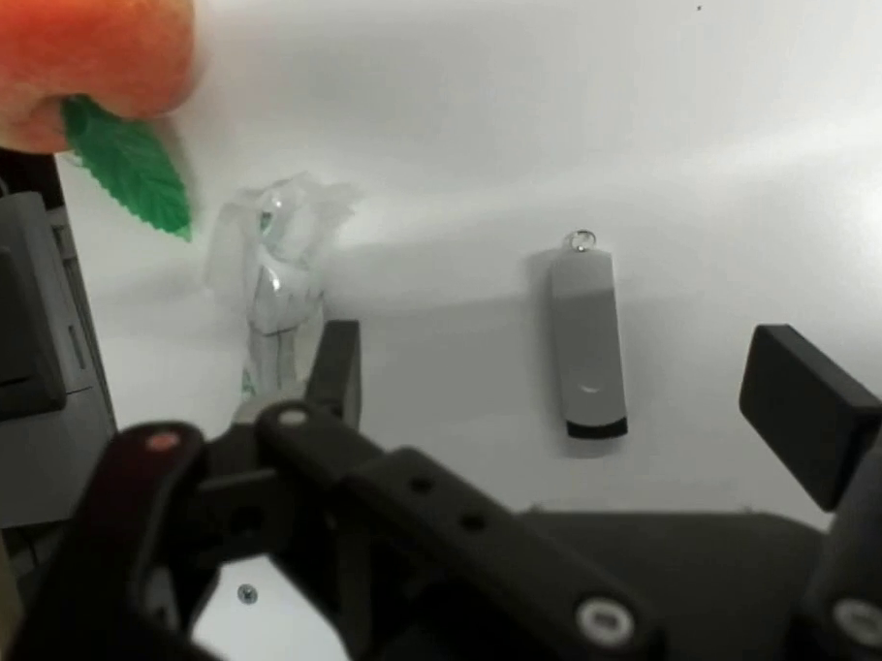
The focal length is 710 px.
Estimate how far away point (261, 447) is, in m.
0.110
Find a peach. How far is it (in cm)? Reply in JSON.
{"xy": [17, 34], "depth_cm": 16.2}
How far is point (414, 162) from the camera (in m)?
0.210
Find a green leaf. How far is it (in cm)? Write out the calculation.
Position in the image: (117, 145)
Opposite edges: (105, 188), (159, 142)
Span in pixels = √((159 − 105)² + (188 − 142)²) = 71 px
Actual span ≈ 2.0 cm
Depth = focal length × actual span / span in pixels = 710 × 2.0 / 71 = 20.0 cm
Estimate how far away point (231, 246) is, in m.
0.229
